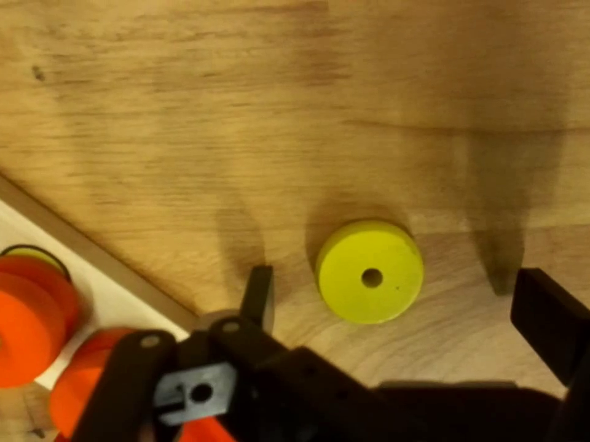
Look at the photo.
Operator: Quick one: depth of the spot at 337,108 (mm)?
Robot: About 143 mm.
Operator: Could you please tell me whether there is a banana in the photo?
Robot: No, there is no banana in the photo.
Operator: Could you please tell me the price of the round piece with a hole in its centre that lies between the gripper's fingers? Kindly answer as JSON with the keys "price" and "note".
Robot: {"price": null, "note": "The price can't be told from the photo."}
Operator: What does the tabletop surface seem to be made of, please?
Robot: The tabletop seems to be made of wood.
Operator: What's the distance from my viewpoint to the round yellow block near 340,285 (mm)?
Robot: 152 mm, roughly.
